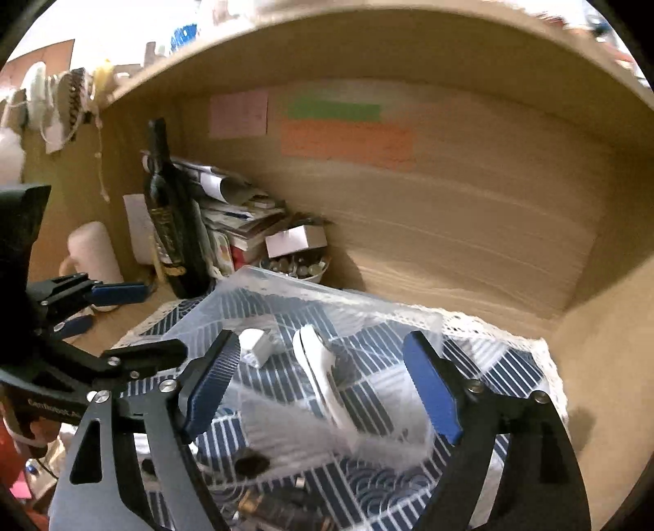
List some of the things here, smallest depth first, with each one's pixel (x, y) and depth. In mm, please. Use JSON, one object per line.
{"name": "clear plastic container", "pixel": [281, 419], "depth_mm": 177}
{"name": "small white object", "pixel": [311, 351], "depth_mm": 255}
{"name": "small white object", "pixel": [256, 347], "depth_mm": 261}
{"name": "dark glass bottle", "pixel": [167, 199], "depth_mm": 299}
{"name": "orange paper note", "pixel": [378, 144], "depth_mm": 309}
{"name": "green paper note", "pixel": [301, 108], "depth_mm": 327}
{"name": "stack of papers", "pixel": [235, 217], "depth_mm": 347}
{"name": "small white box", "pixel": [302, 237], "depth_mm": 356}
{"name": "pink paper note", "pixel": [243, 114], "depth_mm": 371}

